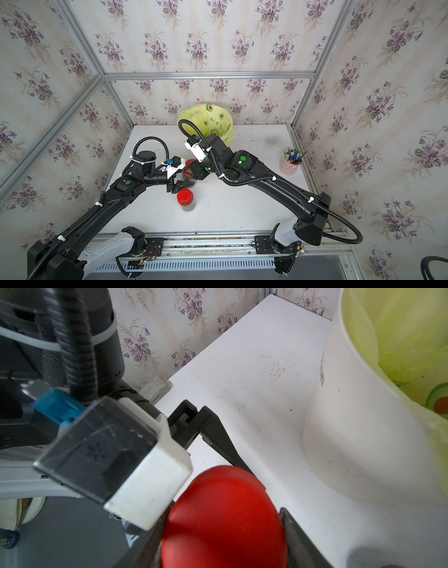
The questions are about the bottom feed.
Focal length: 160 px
(1) What's the left-right separation from the fingertips to the cream bin seen at (363, 433), in cm? Tell me briefly.
Solution: Around 12.5 cm right.
(2) Seen from my wrist camera, is the cream bin seen at (363, 433) above or below my line, and how far, in cm? Tell me briefly.
Solution: Jog 1.9 cm up.
(3) How far ahead along the tool axis is the cream bin seen at (363, 433) from the TCP, in cm? Tell me briefly.
Solution: Roughly 6.4 cm.
